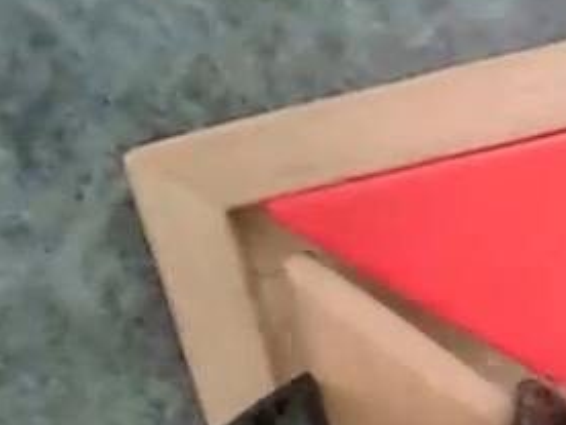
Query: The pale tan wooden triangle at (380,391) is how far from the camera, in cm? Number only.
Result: 11.8
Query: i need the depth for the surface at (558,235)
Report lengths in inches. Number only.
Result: 4.5
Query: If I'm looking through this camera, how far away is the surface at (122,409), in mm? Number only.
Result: 138
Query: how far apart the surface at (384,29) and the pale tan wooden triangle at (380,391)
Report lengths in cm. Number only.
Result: 4.7
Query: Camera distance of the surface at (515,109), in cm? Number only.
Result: 11.4
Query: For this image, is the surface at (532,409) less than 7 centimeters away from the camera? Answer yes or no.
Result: no
